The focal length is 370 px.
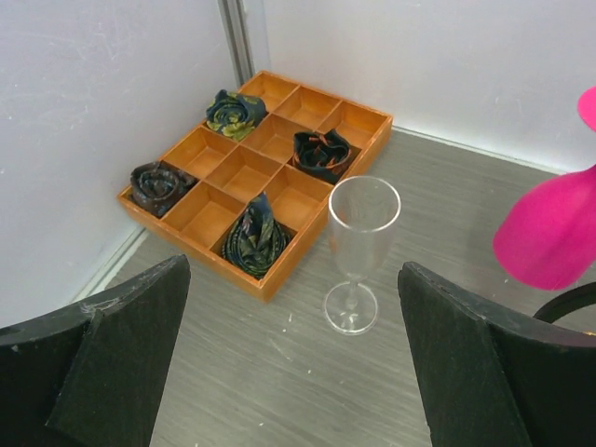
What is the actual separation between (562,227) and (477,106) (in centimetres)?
31.2

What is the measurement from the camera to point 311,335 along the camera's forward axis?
42.9cm

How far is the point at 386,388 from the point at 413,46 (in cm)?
45.9

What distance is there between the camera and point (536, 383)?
0.07 m

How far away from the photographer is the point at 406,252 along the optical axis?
1.587 ft

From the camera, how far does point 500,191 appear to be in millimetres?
530

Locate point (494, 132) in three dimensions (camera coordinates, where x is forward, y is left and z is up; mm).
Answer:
(567, -306, 145)

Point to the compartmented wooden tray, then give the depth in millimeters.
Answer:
(243,172), 578 millimeters

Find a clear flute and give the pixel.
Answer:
[360, 244]

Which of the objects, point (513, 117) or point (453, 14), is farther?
point (513, 117)

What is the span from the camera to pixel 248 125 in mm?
550

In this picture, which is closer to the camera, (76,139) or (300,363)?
(300,363)

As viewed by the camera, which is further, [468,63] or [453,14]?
[468,63]

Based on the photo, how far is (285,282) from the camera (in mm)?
471

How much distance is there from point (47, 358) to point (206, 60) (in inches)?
24.48

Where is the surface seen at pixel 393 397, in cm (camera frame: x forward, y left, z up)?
(38.6, -10.1, -18.3)

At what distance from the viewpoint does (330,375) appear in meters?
0.40

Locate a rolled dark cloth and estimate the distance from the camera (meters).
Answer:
(253,238), 0.440 meters

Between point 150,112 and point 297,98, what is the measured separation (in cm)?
24.5

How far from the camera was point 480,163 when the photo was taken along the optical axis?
56.3cm
